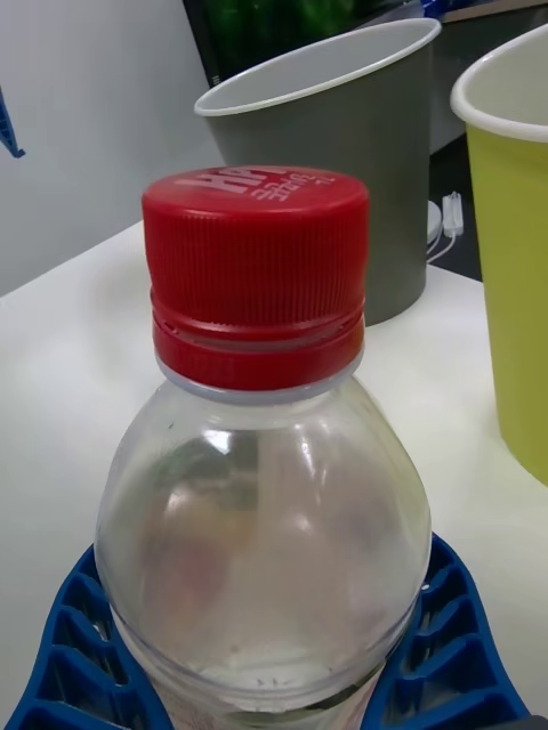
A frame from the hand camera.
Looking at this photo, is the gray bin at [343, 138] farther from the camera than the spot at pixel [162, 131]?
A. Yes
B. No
B.

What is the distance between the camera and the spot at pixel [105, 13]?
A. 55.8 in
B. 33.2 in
A.

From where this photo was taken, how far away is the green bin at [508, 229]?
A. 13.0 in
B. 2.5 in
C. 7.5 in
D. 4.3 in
C.

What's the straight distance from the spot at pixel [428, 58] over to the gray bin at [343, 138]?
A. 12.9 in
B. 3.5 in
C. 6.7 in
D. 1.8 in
B.

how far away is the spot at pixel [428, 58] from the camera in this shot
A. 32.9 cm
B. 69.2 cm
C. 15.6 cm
A.

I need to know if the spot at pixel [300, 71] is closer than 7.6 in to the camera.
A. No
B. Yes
A.

